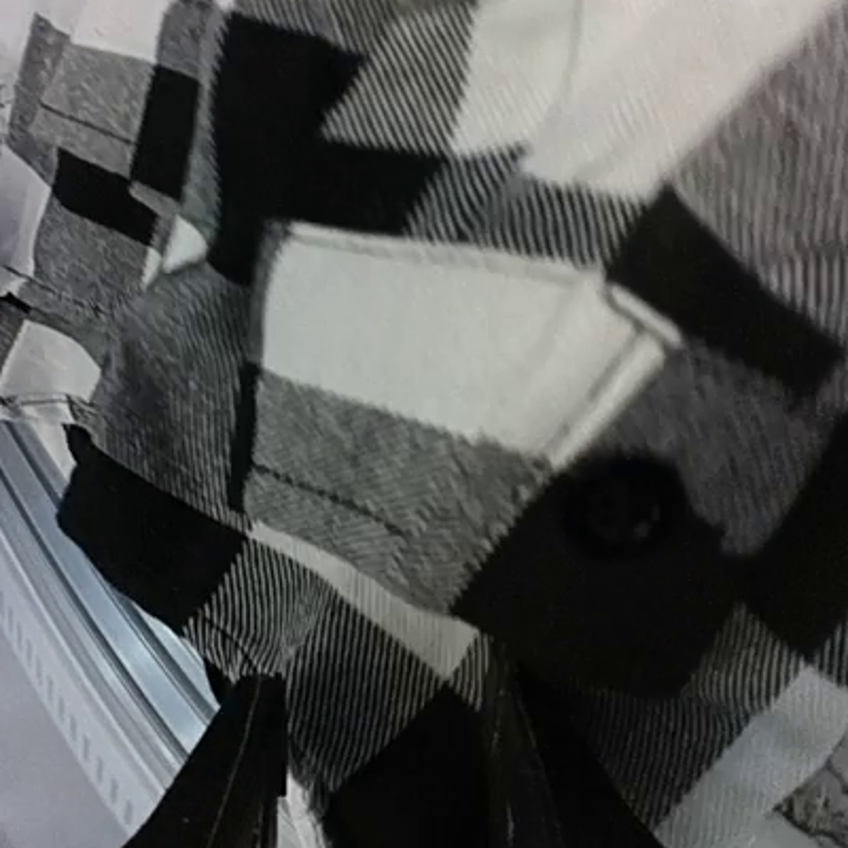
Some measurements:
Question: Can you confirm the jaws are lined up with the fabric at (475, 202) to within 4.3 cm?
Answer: No.

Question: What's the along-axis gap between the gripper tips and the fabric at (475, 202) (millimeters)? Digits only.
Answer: 20

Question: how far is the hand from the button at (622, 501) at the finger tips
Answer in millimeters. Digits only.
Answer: 49

